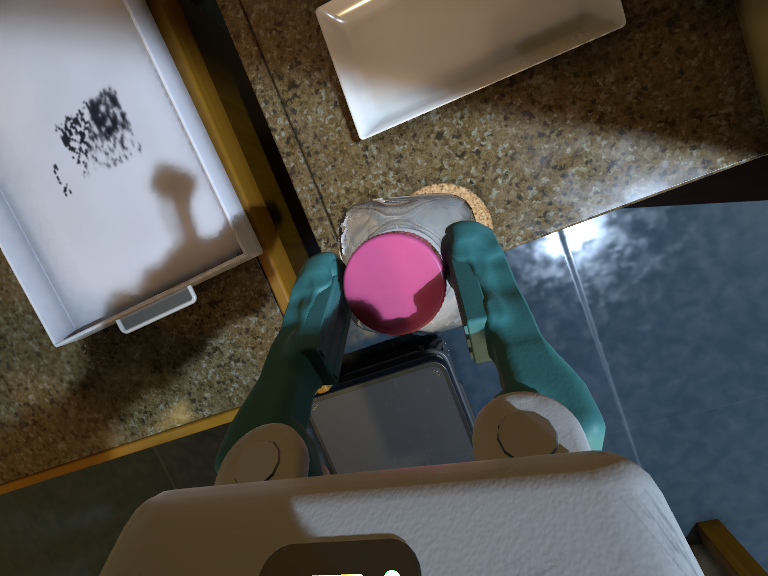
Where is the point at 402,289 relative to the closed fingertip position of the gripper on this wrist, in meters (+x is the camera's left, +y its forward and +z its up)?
(-0.001, -0.015, -0.007)

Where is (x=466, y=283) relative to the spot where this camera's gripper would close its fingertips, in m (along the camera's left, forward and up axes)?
(-0.017, -0.028, -0.006)

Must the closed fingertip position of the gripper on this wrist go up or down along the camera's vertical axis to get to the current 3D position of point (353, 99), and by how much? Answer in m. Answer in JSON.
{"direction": "up", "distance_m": 0.170}

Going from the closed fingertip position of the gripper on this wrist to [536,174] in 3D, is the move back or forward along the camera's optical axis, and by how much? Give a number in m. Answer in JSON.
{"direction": "forward", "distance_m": 0.223}

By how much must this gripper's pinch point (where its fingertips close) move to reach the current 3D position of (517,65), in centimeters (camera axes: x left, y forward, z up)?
(-11.2, 19.8, 18.7)

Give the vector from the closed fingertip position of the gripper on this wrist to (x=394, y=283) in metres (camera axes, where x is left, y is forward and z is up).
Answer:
(0.001, -0.015, -0.006)

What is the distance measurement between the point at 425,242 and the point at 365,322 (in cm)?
3.0

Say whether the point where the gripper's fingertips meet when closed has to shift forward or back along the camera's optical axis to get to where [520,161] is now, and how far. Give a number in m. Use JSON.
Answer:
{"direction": "forward", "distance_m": 0.223}

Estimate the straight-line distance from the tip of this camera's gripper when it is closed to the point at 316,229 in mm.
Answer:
285

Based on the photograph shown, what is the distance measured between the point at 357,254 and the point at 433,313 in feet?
0.092

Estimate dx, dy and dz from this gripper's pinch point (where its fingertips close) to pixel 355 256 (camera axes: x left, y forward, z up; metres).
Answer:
(0.013, -0.015, 0.002)

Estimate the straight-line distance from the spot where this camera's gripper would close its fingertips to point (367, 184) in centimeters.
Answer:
27.0

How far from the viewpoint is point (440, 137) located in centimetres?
35.4

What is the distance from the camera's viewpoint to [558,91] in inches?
12.99

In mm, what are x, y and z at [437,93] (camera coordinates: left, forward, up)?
(-50, 342, 181)

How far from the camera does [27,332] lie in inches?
17.30

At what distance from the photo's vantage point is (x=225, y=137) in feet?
1.205

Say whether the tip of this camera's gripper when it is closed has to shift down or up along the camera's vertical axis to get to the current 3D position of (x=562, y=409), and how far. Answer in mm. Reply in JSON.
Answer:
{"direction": "down", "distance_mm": 28}

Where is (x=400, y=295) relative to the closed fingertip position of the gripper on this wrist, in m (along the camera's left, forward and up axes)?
(0.000, -0.015, -0.009)

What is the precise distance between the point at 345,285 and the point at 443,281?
0.095 ft
